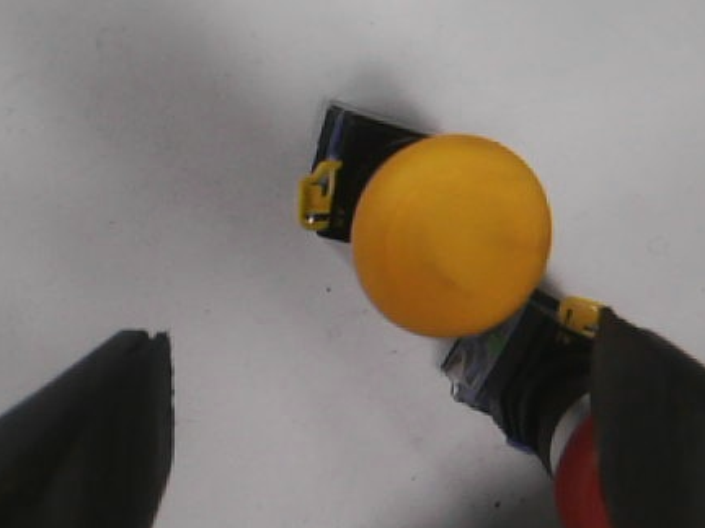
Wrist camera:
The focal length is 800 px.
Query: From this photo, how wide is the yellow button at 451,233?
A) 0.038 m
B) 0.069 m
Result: A)
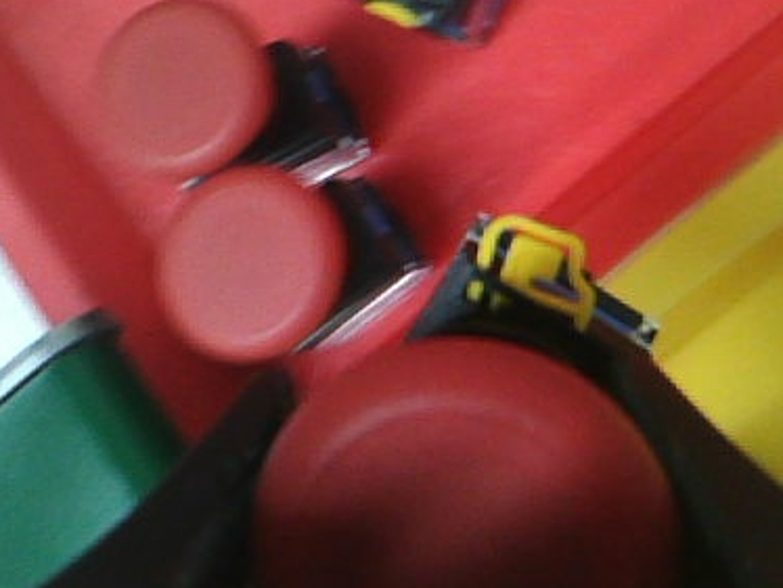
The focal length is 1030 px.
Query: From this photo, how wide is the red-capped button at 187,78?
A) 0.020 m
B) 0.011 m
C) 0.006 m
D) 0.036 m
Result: D)
